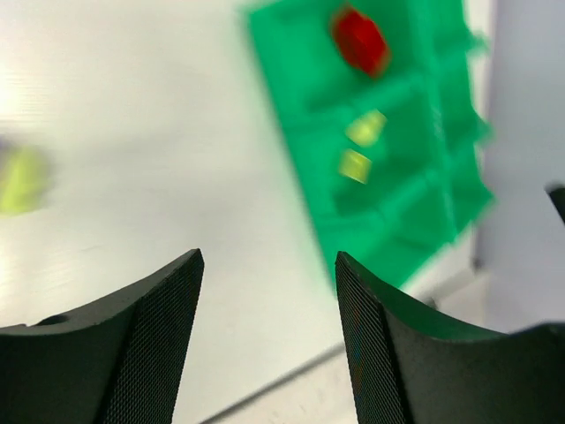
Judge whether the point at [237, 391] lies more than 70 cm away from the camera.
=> Nope
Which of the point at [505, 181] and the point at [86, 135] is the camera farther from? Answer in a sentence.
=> The farther one is the point at [505, 181].
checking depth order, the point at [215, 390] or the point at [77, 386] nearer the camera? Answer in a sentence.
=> The point at [77, 386] is closest.
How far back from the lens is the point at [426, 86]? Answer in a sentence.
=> The depth is 39.4 cm.
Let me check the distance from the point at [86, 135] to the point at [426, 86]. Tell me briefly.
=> Estimated: 35.6 cm.
